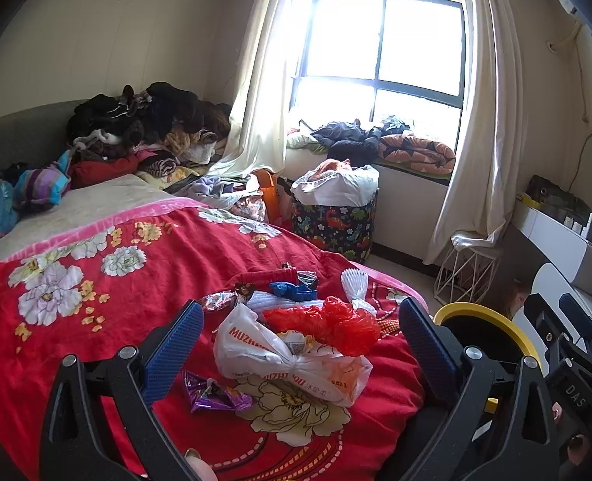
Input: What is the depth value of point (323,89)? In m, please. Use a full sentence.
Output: Relative to the camera, point (323,89) sits at a depth of 2.19 m.
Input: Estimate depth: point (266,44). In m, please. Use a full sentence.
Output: Point (266,44) is at a depth of 1.38 m.
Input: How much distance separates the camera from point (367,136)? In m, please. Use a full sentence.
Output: The image puts point (367,136) at a depth of 1.48 m.
